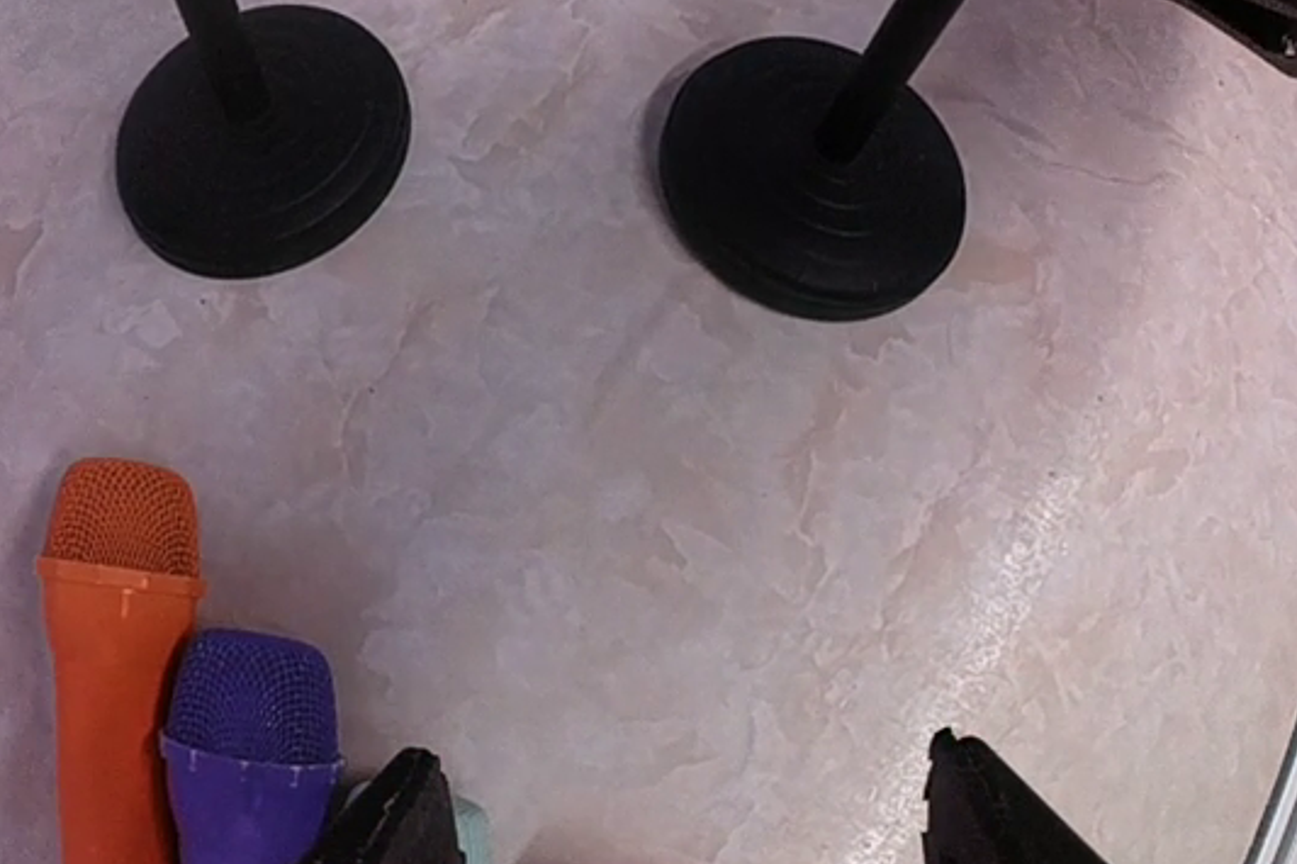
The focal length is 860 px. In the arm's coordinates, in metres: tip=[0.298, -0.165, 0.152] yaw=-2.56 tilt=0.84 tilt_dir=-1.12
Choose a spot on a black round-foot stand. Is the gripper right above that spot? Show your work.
Black round-foot stand: pixel (816, 237)
Where the gripper would land: (615, 729)
Offset right in the picture ~ 0.064 m
Offset up in the picture ~ 0.152 m
Picture right, in the arm's axes = (cos(yaw), sin(yaw)) = (cos(-2.56), sin(-2.56)) = (-0.836, -0.549)
Picture up, in the arm's axes = (-sin(yaw), cos(yaw)) = (0.549, -0.836)
Move = offset right * picture right + offset up * picture up = 0.064 * (-0.836, -0.549) + 0.152 * (0.549, -0.836) = (0.030, -0.162) m
Target = tip + move = (0.298, -0.165) + (0.030, -0.162) = (0.328, -0.327) m
Length of the move = sqrt(0.030**2 + (-0.162)**2) = 0.165 m
Lined up (within 0.02 m)? 0.165 >= 0.02, so no
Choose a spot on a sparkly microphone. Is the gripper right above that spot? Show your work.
Sparkly microphone: pixel (249, 743)
Where the gripper would land: (615, 729)
Offset right in the picture ~ -0.090 m
Offset up in the picture ~ -0.006 m
Picture right, in the arm's axes = (cos(yaw), sin(yaw)) = (cos(-2.56), sin(-2.56)) = (-0.836, -0.549)
Picture up, in the arm's axes = (-sin(yaw), cos(yaw)) = (0.549, -0.836)
Move = offset right * picture right + offset up * picture up = -0.090 * (-0.836, -0.549) + (-0.006) * (0.549, -0.836) = (0.072, 0.054) m
Target = tip + move = (0.298, -0.165) + (0.072, 0.054) = (0.370, -0.111) m
Length of the move = sqrt(0.072**2 + 0.054**2) = 0.090 m
Lined up (within 0.02 m)? 0.090 >= 0.02, so no
